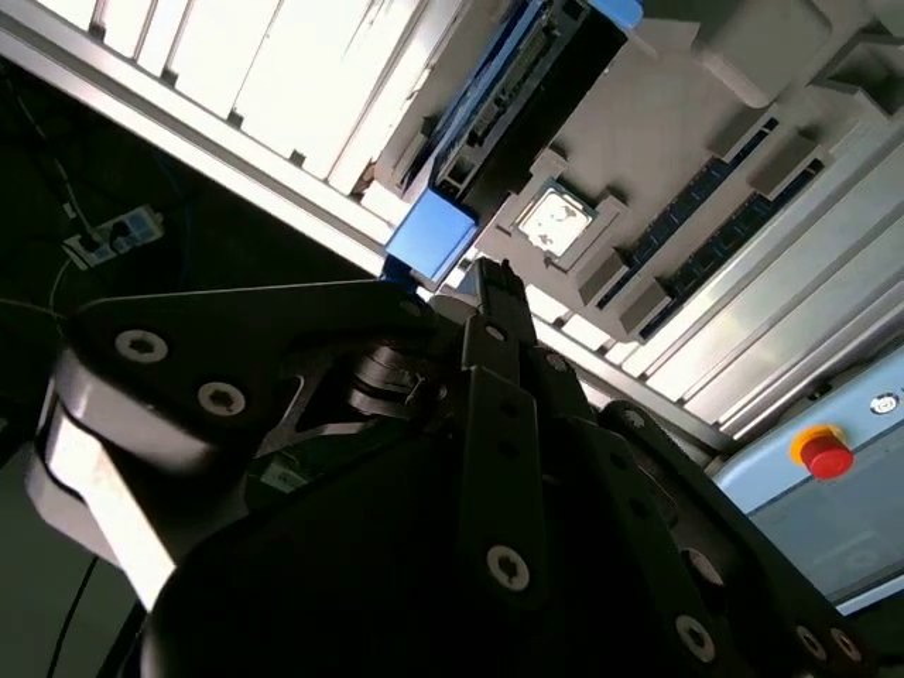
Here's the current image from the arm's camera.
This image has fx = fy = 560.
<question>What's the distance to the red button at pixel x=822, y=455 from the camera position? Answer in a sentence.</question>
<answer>The camera is separated from the red button at pixel x=822, y=455 by 37.4cm.</answer>
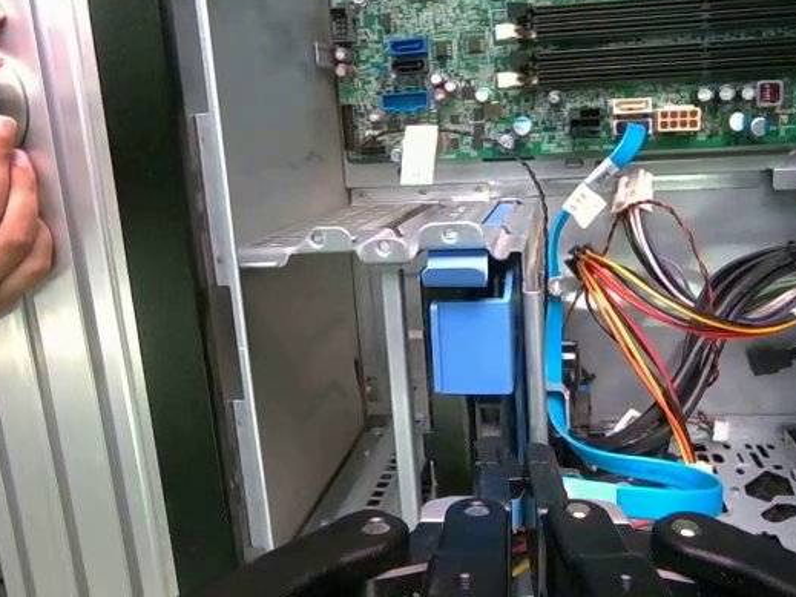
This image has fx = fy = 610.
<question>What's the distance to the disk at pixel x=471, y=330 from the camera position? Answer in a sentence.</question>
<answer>The camera is separated from the disk at pixel x=471, y=330 by 16.3cm.</answer>
